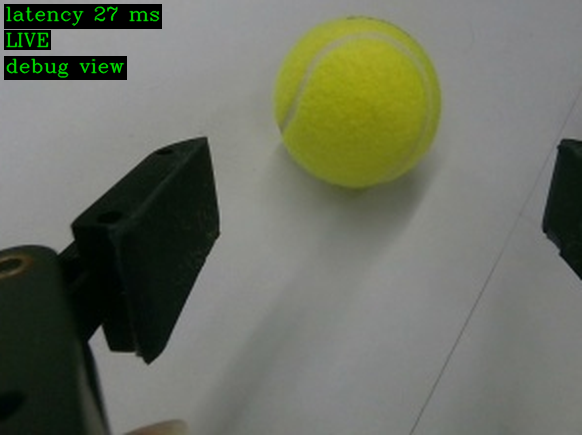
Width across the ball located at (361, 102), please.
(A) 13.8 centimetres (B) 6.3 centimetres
(B)
